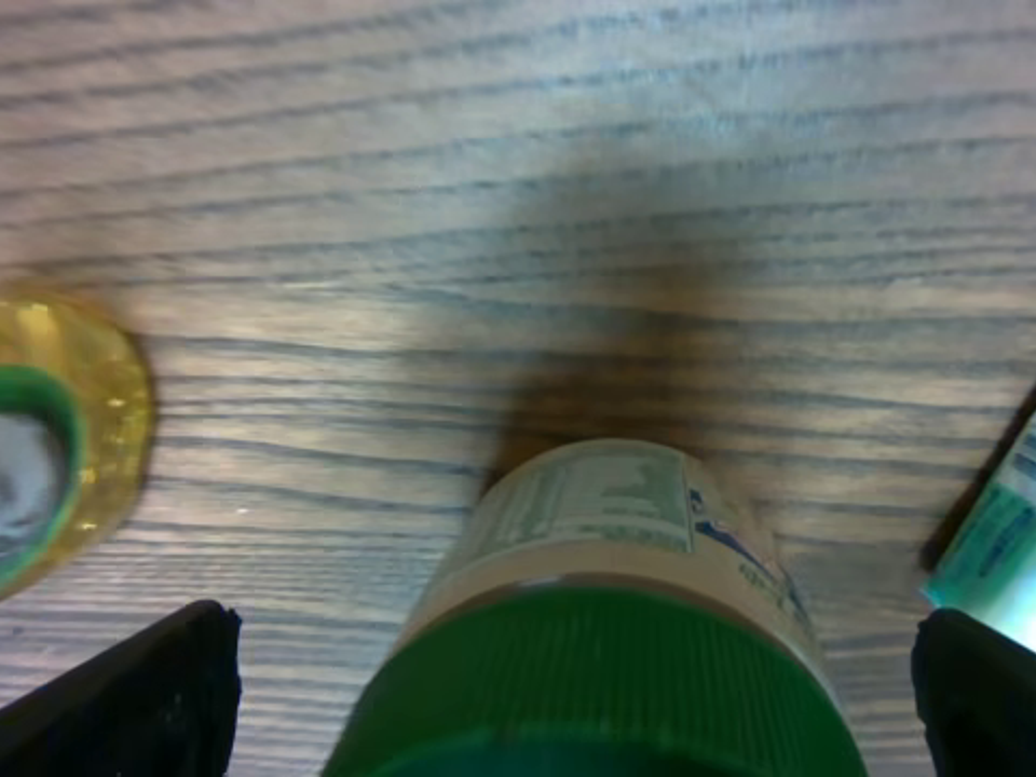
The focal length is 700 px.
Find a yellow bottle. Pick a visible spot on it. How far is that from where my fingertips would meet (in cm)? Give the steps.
Where the fingertips would meet: at (591, 641), depth ≈ 9.5 cm
Yellow bottle: at (31, 402), depth ≈ 11.7 cm
Ahead = object depth - fingertip depth = 11.7 - 9.5 = 2.2 cm
Right of the fingertips ≈ -9.5 cm
Down from the fingertips ≈ -3.2 cm
Distance = √(ahead² + right² + down²) = √(2.2² + (-9.5)² + (-3.2)²) = 10.3 cm
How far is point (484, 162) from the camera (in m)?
0.130
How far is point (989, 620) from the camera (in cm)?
11.9
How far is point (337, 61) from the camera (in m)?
0.128
